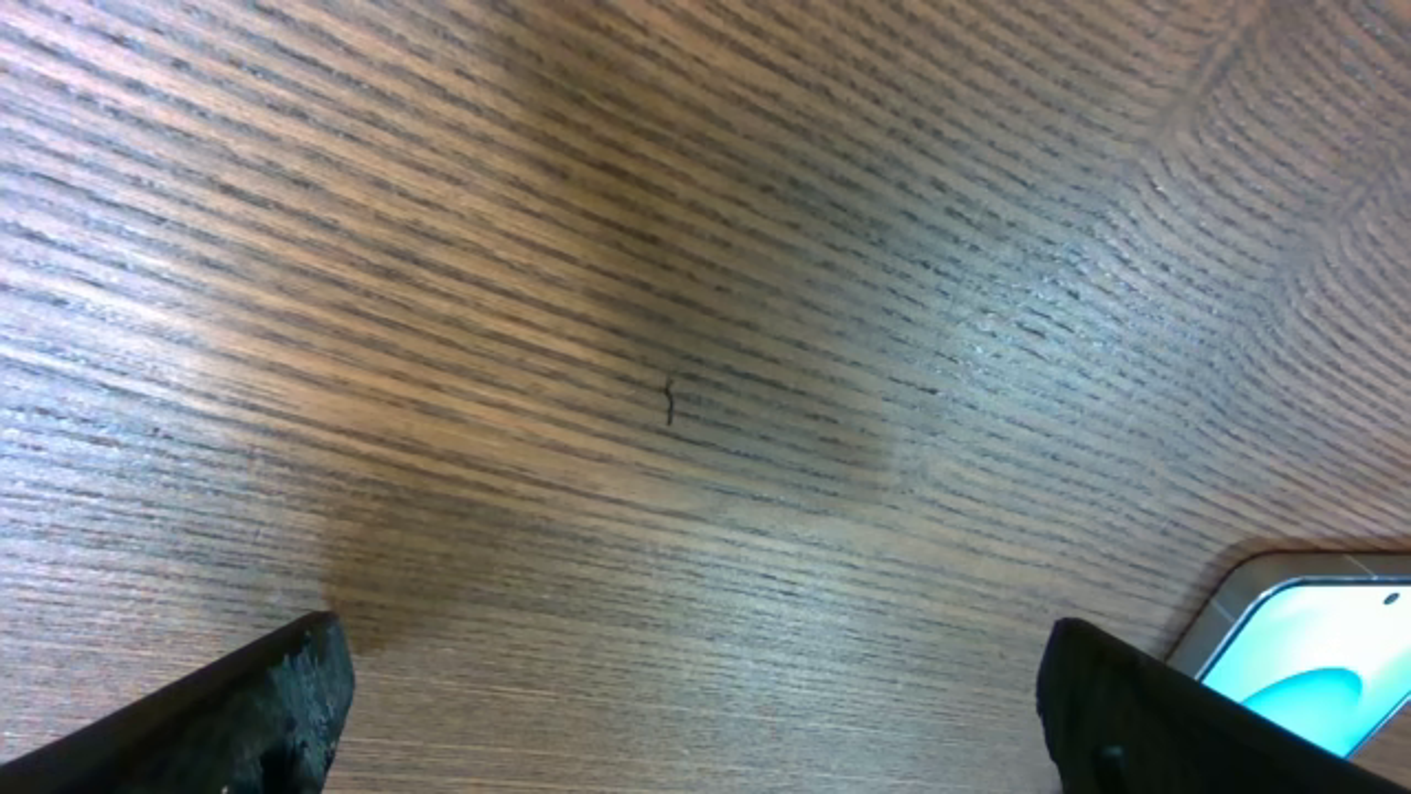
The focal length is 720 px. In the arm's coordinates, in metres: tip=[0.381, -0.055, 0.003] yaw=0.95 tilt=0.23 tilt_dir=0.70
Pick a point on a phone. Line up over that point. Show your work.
Phone: pixel (1295, 642)
Where the gripper would land: (678, 575)
Error right in the picture ≈ 0.126 m
Error up in the picture ≈ -0.037 m
Picture right, in the arm's axes = (cos(yaw), sin(yaw)) = (cos(0.95), sin(0.95)) = (0.582, 0.813)
Picture up, in the arm's axes = (-sin(yaw), cos(yaw)) = (-0.813, 0.582)
Move = error right * picture right + error up * picture up = 0.126 * (0.582, 0.813) + (-0.037) * (-0.813, 0.582) = (0.103, 0.081) m
New position = tip + move = (0.381, -0.055) + (0.103, 0.081) = (0.484, 0.026) m
Length of the move = sqrt(0.103^2 + 0.081^2) = 0.131 m
Lined up already (within 0.02 m)? 0.131 >= 0.02, so no
